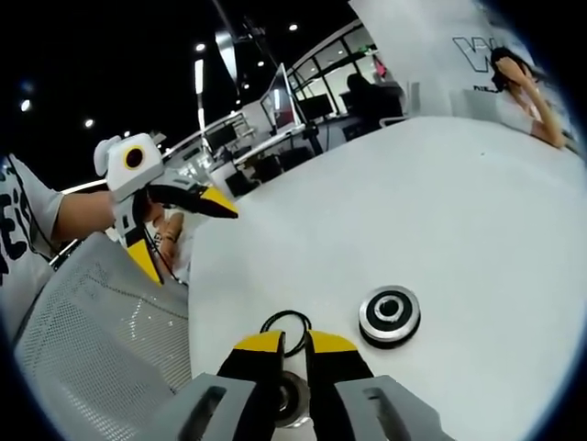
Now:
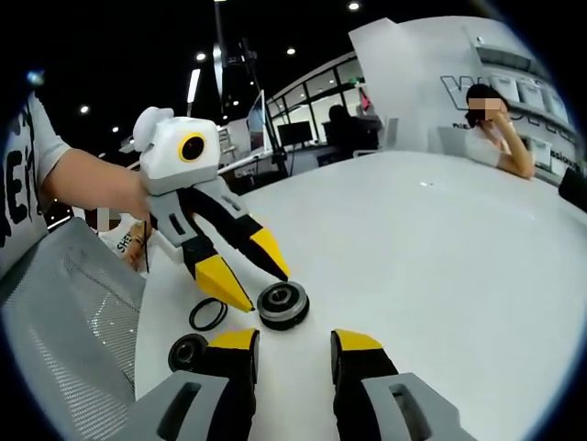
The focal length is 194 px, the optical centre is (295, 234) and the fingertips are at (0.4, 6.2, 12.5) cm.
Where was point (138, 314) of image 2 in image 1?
[187, 321]
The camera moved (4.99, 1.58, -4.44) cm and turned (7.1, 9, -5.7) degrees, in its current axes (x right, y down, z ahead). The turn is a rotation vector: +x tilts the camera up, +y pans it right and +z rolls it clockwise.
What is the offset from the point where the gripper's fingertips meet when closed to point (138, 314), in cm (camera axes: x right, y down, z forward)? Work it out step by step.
Same point in image 1: (187, 321)
Lens distortion: too large to triangulate
Depth ≈ 20.0 cm
Right of the camera ≈ -23.2 cm
Down from the camera ≈ 11.9 cm
From the fingertips = (right, down, depth) - fingertips = (-23.2, 11.9, 20.0) - (0.4, 6.2, 12.5) = (-23.6, 5.7, 7.5) cm
Between the fingers? no
